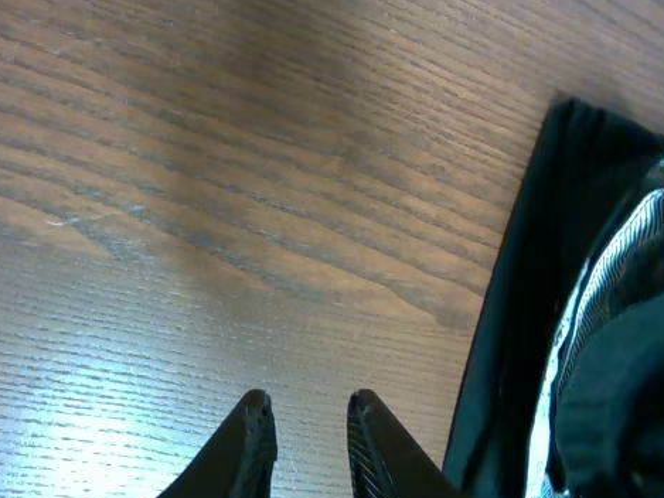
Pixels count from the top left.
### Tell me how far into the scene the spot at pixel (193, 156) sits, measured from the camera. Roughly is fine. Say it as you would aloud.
Eight inches

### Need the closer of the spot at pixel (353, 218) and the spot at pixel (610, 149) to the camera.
The spot at pixel (353, 218)

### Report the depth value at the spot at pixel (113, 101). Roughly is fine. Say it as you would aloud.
Eight inches

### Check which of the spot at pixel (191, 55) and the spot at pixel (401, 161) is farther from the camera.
The spot at pixel (401, 161)

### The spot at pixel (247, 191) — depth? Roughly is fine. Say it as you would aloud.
Eight inches

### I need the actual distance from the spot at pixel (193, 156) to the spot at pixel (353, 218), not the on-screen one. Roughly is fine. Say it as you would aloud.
Three inches

